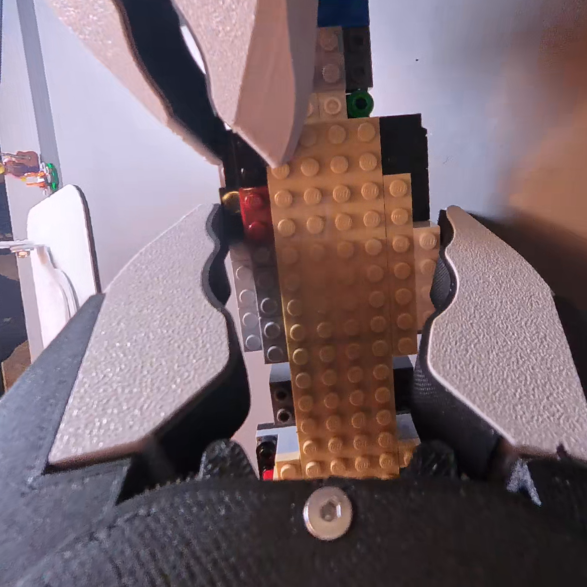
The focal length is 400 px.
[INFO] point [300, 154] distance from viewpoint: 107 millimetres
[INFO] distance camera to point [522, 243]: 122 millimetres
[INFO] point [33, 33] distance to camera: 389 millimetres
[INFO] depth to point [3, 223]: 1625 millimetres
